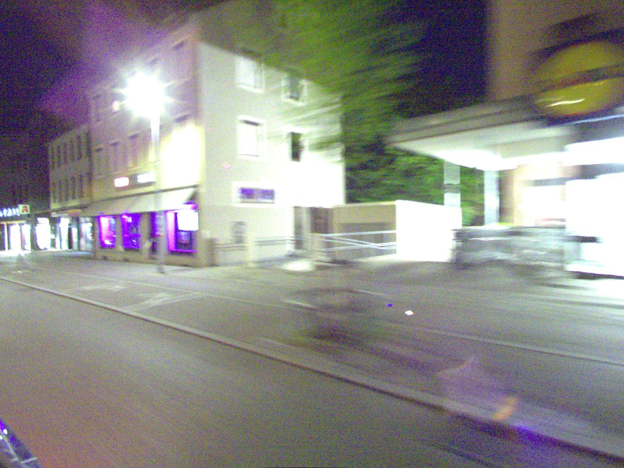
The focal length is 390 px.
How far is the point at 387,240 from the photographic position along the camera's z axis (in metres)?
16.3

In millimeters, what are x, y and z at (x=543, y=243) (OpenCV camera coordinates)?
(6342, 259, 10756)

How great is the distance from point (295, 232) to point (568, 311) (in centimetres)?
1362

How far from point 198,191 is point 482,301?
36.1ft

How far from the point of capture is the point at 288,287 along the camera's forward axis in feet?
30.4

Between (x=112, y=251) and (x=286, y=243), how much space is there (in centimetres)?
970

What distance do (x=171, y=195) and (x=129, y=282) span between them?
15.3 ft

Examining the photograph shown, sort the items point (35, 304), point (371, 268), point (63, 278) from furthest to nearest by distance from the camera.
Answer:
point (63, 278) > point (371, 268) > point (35, 304)

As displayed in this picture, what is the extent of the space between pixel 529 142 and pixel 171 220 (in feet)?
44.4

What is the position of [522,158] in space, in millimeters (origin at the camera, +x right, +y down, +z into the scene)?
(5519, -1937, 10307)

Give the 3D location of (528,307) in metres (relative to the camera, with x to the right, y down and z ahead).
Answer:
(3.49, 1.15, 6.32)

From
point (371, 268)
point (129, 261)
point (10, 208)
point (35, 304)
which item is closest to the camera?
point (35, 304)

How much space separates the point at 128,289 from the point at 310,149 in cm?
750

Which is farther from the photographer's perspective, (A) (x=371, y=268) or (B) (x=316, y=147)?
(A) (x=371, y=268)

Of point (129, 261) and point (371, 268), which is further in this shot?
point (129, 261)

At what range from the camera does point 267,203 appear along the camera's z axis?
55.6 ft

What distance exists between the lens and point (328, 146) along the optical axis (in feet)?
17.0

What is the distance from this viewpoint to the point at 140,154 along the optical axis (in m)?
17.7

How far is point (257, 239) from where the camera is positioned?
48.5 feet

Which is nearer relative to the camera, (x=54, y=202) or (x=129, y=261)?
(x=129, y=261)

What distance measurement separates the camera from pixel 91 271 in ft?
50.8

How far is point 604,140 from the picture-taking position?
7920mm

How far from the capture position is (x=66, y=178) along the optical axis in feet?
108
